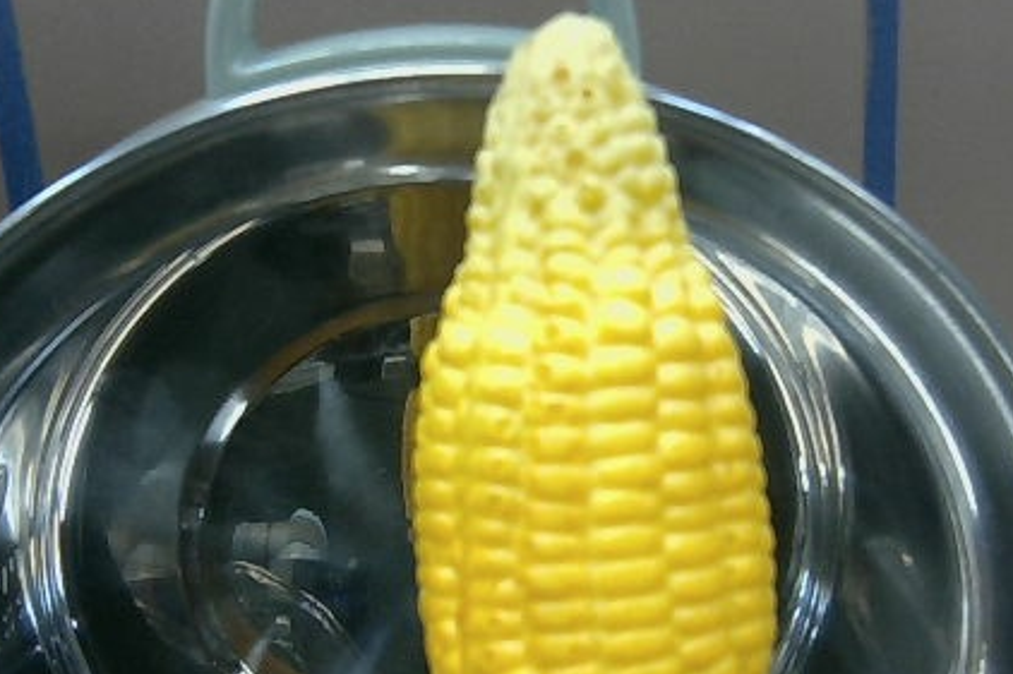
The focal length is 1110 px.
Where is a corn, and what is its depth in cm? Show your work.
Location: (589, 504)
Edge pixels: (411, 496), (763, 471)
Size in pixels = sqrt((763 - 411)^2 + (496 - 471)^2) = 353 px
Actual size ≈ 4.2 cm
Distance = focal length * actual size / size in pixels = 1110 * 4.2 / 353 = 13.2 cm
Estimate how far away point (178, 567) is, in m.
0.284
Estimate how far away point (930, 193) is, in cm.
32.5
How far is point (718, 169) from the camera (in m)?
0.182
